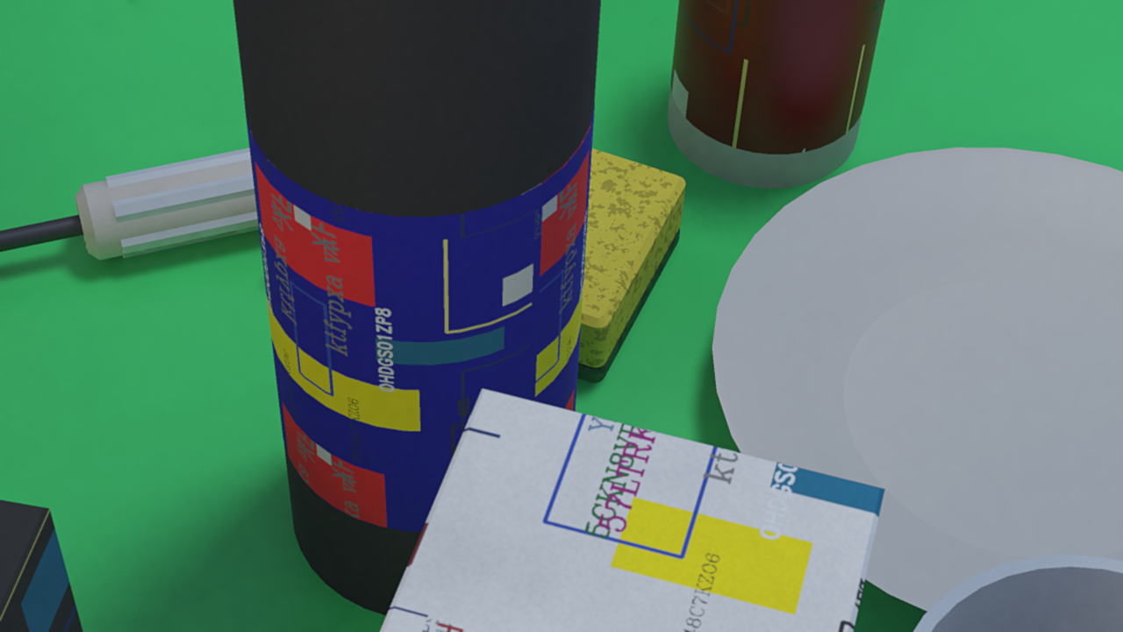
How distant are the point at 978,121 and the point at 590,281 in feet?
0.555

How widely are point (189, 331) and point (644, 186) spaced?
0.466ft

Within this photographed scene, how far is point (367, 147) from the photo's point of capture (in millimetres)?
384

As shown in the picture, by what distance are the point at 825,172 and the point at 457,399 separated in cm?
22.2

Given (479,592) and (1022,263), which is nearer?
(479,592)

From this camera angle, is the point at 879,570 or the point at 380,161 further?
the point at 879,570

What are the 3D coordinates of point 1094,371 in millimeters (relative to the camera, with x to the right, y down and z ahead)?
(156, 16, 570)

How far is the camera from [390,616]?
0.288 m

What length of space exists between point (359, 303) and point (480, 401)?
109 millimetres

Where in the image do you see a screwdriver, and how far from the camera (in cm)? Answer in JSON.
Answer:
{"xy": [154, 209], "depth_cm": 57.6}

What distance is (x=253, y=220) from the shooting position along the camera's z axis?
588 mm

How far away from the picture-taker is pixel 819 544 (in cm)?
30.0

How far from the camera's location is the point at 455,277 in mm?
412

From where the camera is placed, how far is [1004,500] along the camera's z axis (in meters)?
0.537

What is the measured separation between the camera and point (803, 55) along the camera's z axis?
58.1 cm

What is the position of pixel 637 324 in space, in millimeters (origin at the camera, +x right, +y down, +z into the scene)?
(23, 2, 581)

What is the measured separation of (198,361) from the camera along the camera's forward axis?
56.5 centimetres

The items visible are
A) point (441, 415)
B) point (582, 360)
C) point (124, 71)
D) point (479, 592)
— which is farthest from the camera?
point (124, 71)
